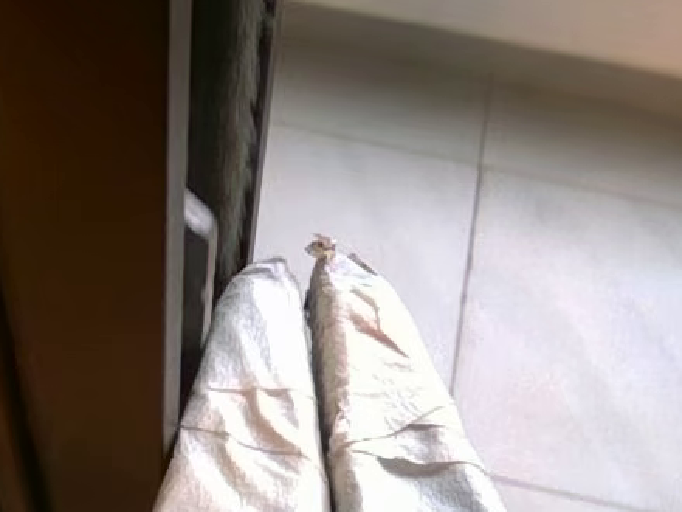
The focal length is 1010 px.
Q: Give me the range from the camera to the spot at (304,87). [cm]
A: It's about 181.2 cm away.
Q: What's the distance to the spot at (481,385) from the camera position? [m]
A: I'd say 1.467 m.
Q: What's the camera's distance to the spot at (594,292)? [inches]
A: Maybe 63.8 in.
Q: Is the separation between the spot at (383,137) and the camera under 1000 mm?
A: no
